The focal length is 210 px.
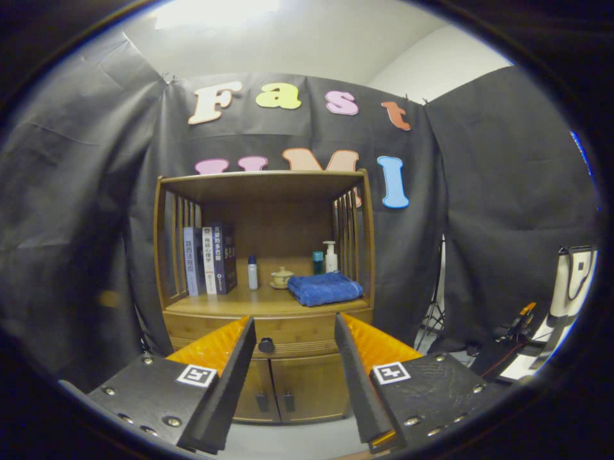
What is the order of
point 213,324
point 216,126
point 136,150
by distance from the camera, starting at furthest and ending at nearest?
1. point 216,126
2. point 136,150
3. point 213,324

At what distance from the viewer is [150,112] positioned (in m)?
0.668

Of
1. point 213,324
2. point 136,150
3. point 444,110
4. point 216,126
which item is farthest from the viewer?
point 444,110

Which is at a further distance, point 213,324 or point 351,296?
point 351,296

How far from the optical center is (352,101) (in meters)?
0.986

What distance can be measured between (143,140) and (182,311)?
2.911ft

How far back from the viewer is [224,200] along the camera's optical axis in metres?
0.731

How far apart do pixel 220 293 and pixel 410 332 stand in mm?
1108

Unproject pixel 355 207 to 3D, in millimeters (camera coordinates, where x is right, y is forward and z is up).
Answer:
(147, 622, 80)

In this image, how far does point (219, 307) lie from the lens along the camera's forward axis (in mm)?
482

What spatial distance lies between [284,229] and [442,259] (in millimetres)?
977

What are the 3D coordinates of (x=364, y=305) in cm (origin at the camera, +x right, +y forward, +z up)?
(14.8, 48.7, -21.7)

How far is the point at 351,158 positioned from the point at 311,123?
28.1 centimetres

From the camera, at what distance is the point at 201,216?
765 mm

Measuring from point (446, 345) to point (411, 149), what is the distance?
144.0cm

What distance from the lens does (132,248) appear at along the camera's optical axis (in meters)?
0.624

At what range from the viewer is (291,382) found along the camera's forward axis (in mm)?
421

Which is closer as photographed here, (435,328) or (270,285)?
(270,285)

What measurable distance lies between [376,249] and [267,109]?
3.118 ft

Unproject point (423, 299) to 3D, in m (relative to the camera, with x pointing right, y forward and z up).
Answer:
(0.671, 1.003, -0.444)

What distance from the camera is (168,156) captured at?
0.753 metres

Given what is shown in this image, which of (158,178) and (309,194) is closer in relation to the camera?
(158,178)

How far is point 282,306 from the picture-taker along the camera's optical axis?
513 mm
